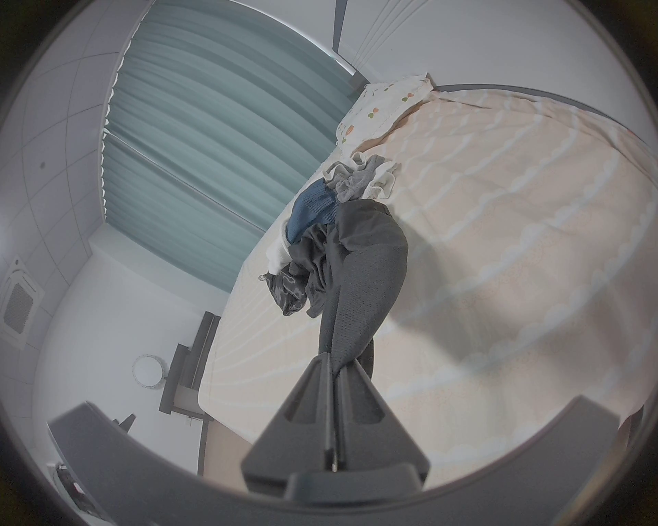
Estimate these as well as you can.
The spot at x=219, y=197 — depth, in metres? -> The depth is 1.631 m.
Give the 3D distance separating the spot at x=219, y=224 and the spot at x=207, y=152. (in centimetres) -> Just about 83.6 cm.
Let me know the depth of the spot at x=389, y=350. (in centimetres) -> Estimated at 19.4 cm.
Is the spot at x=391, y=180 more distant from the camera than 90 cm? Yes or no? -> no
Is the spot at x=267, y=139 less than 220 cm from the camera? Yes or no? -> yes
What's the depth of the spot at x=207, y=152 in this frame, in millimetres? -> Estimated at 1290 mm.
